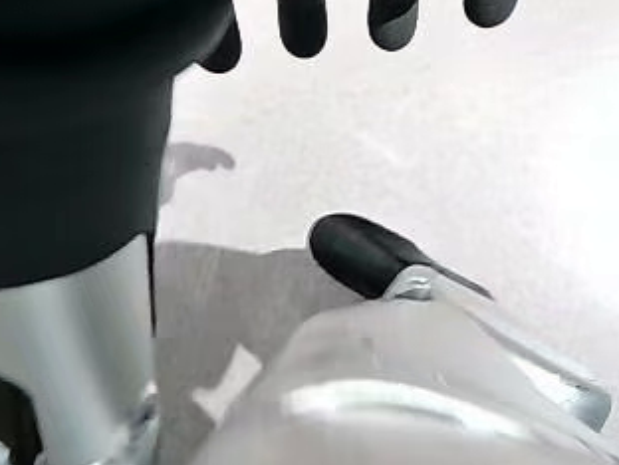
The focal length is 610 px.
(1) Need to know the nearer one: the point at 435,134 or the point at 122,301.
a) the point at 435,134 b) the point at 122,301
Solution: b
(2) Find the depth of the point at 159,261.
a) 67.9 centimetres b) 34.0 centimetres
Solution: a
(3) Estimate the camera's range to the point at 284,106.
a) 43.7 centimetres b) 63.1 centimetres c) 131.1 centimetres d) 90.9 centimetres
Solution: b
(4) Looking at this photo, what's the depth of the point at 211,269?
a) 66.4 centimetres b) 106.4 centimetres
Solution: a
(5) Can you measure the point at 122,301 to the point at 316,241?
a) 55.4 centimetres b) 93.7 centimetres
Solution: a
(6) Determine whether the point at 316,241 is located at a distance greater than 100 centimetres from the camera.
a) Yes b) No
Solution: b
